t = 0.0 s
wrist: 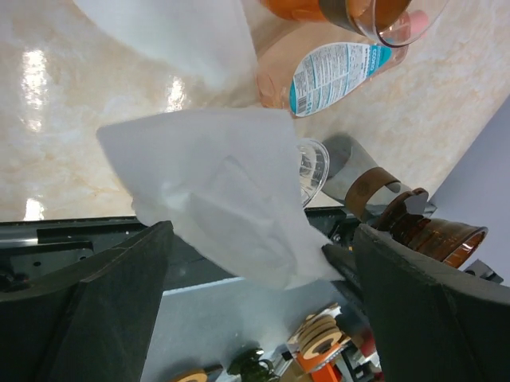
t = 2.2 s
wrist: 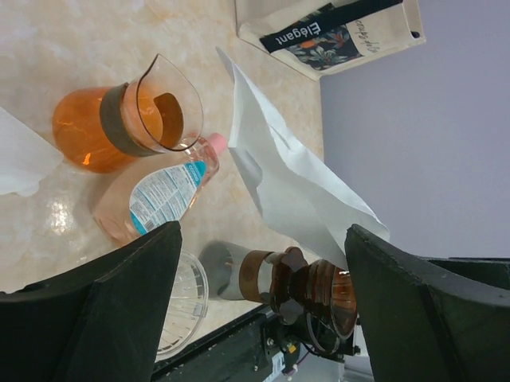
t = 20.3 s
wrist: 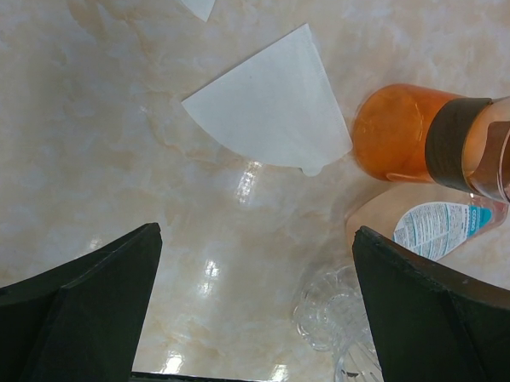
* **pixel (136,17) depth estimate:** 21.8 cm.
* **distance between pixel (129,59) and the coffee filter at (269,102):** 10.7 cm.
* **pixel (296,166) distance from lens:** 29.1 cm.
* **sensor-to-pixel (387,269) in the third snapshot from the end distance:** 10.7 cm.
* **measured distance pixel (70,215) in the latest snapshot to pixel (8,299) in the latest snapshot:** 18.4 cm.
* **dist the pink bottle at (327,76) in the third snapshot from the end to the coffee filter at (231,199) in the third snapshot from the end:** 20.4 cm.
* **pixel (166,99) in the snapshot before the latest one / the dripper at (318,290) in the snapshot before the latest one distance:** 25.7 cm.
